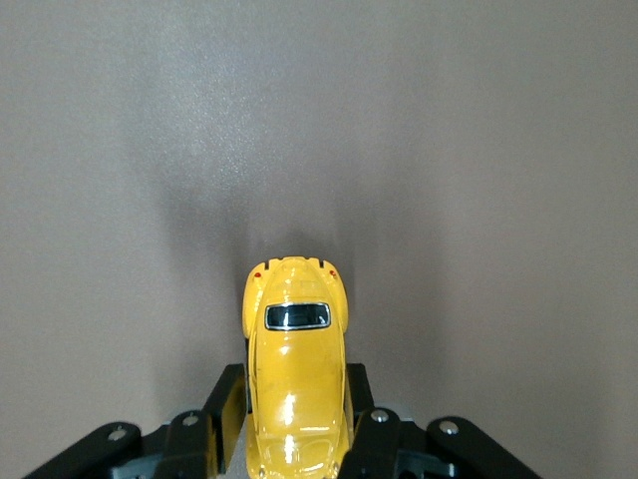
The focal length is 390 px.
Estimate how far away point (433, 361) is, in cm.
20.1
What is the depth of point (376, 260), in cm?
19.2
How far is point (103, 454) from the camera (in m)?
0.098
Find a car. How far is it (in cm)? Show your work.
Position in the image: (295, 301)
Opposite edges: (246, 369), (345, 366)
Span in pixels = √((345 − 246)² + (369 − 366)²) = 99 px
Real span ≈ 4.1 cm
Depth = focal length × real span ÷ span in pixels = 390 × 4.1 ÷ 99 = 16.2 cm
